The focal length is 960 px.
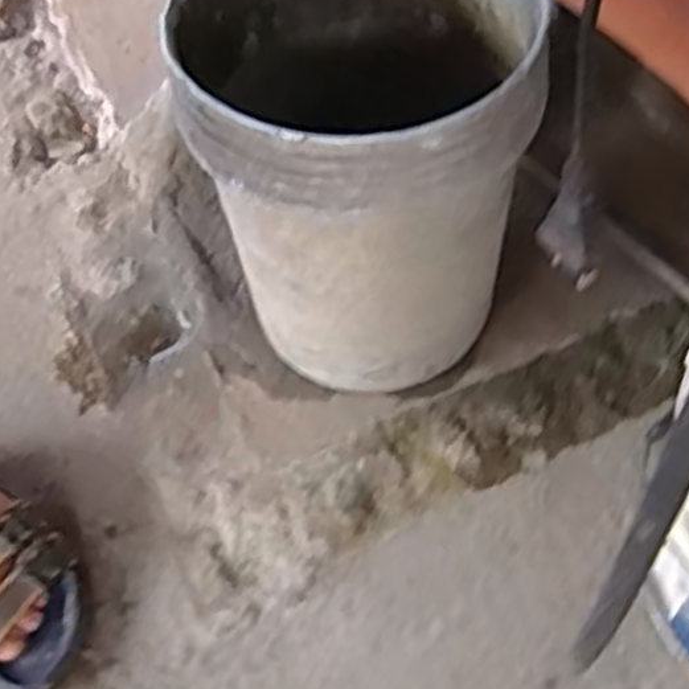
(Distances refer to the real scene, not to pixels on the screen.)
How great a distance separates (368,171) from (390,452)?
36.5cm

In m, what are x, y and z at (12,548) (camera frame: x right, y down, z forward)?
(-0.291, 0.177, 0.894)

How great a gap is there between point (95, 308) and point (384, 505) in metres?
0.388

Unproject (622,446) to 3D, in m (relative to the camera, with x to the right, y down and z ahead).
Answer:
(0.273, 0.098, 0.938)

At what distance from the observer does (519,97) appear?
67.5 cm

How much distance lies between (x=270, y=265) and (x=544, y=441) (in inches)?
12.97

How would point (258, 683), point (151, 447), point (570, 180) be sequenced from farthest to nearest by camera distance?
1. point (151, 447)
2. point (258, 683)
3. point (570, 180)

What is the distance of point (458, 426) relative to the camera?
3.136ft

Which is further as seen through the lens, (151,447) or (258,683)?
(151,447)

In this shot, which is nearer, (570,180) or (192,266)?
(570,180)

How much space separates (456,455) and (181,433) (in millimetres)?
273

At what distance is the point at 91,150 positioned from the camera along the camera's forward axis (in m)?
1.192

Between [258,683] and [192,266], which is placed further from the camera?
[192,266]

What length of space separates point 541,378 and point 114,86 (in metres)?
0.661

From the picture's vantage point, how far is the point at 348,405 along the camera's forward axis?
973 mm

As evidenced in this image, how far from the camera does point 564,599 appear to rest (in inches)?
34.21

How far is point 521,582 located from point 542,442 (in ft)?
0.464

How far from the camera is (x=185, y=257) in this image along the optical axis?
1.079 meters

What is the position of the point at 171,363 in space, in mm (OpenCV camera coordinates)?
(-178, 17, 1025)

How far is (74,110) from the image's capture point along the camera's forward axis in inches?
48.15

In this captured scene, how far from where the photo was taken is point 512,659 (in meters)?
0.858

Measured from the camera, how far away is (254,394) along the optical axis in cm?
98.9

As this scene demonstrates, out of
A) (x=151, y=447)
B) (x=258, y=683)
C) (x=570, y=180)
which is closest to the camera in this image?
(x=570, y=180)
